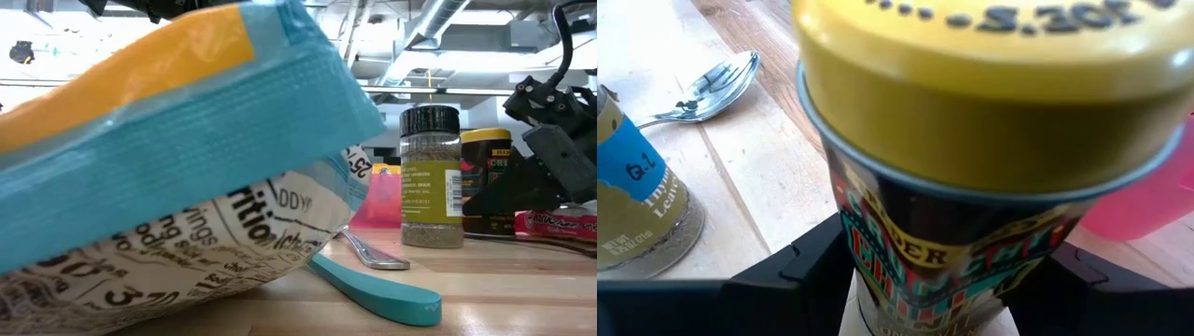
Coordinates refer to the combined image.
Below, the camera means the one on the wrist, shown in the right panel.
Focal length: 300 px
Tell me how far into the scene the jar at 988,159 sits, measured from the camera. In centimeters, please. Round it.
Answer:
Maybe 4 centimeters.
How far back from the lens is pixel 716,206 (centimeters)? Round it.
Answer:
That's 14 centimeters.
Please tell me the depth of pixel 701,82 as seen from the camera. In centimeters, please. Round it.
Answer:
18 centimeters or so.
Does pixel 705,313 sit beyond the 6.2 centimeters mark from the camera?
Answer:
No
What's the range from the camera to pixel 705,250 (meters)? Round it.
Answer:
About 0.13 meters from the camera.
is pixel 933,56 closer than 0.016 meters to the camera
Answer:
No
